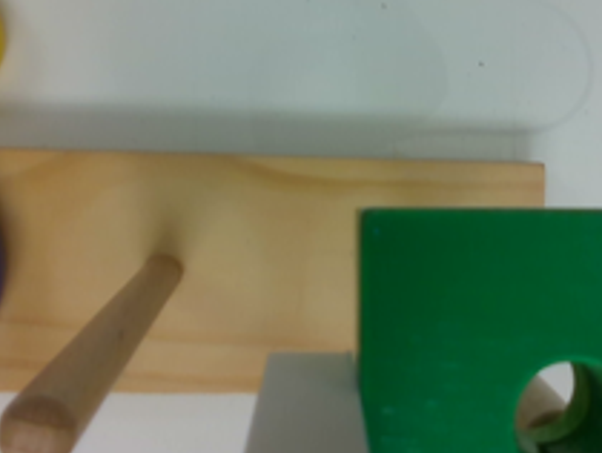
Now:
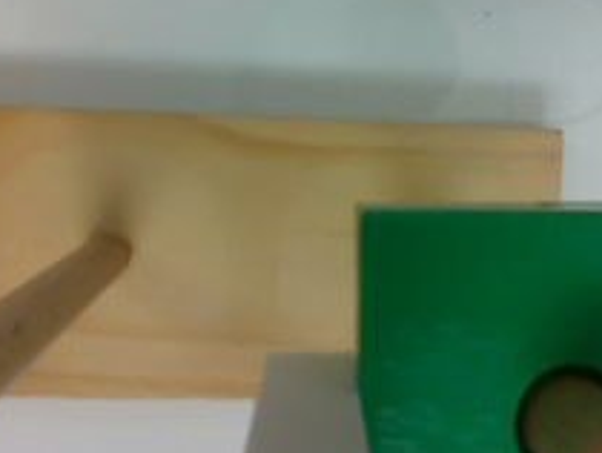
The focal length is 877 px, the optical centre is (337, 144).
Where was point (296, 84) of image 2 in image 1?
[318, 126]
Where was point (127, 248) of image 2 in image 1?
[179, 267]
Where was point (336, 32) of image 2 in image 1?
[352, 82]
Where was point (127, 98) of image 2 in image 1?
[175, 140]
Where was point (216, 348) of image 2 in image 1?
[254, 351]
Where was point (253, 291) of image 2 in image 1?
[284, 302]
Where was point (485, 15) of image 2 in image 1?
[478, 66]
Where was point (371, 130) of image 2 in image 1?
[382, 166]
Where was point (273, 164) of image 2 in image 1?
[300, 196]
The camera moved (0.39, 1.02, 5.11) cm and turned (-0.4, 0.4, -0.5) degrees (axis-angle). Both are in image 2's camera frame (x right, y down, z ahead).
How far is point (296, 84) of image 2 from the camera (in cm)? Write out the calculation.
Same point in image 1: (318, 126)
Lens distortion: small
With the camera's turn undone = (318, 126) rotated by (0.4, -0.4, 0.5) degrees = (312, 120)
Disparity in y = 120 − 84 = 36 px
Pixels from centre = 120 − 144 = -24 px
Depth = (focal length × move down − pixels from centre × move ahead) ÷ disparity = (877 × 1.02 − (-24) × 5.11) ÷ 36 = (894.54 − (-122.64)) ÷ 36 = 1017.18 ÷ 36 = 28.3 cm
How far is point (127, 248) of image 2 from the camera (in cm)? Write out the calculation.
Same point in image 1: (179, 267)
Lens distortion: small
With the camera's turn undone = (179, 267) rotated by (0.4, -0.4, 0.5) degrees = (172, 260)
Disparity in x = 172 − 127 = 45 px
Pixels from centre = 172 − 337 = -165 px
Depth = (focal length × move right − pixels from centre × move ahead) ÷ disparity = (877 × 0.39 − (-165) × 5.11) ÷ 45 = (342.03 − (-843.15)) ÷ 45 = 1185.18 ÷ 45 = 26.3 cm
